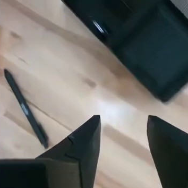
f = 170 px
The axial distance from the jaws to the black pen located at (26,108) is 15.4 centimeters.
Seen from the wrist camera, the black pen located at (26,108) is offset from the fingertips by 14.6 centimeters to the left.
